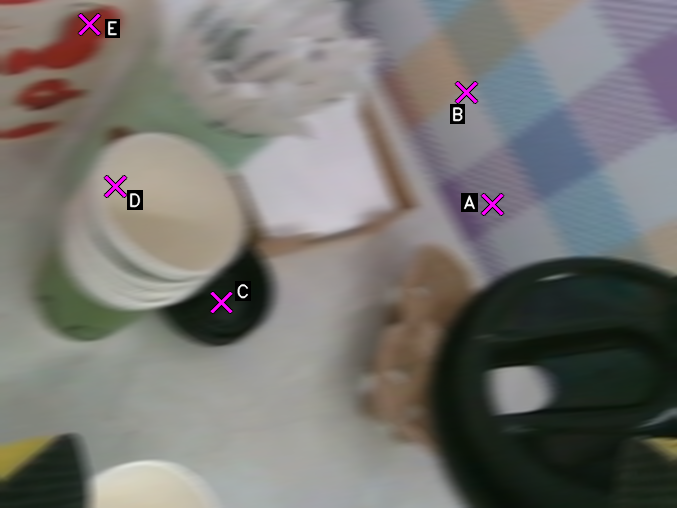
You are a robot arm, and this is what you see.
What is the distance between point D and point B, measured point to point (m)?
I get 0.598 m.

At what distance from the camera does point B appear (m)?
Point B sits about 0.844 m away.

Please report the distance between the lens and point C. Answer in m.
Somewhere near 0.514 m.

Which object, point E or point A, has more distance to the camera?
Point A is farther.

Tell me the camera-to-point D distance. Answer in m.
Looks like 0.349 m.

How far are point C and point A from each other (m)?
The distance is about 0.462 m.

